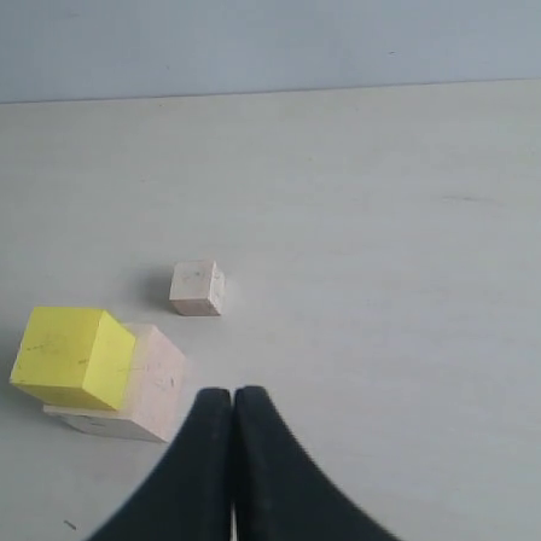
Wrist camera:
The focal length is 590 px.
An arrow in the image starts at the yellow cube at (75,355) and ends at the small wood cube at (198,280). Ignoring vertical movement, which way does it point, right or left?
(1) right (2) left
1
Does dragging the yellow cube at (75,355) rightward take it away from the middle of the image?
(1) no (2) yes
1
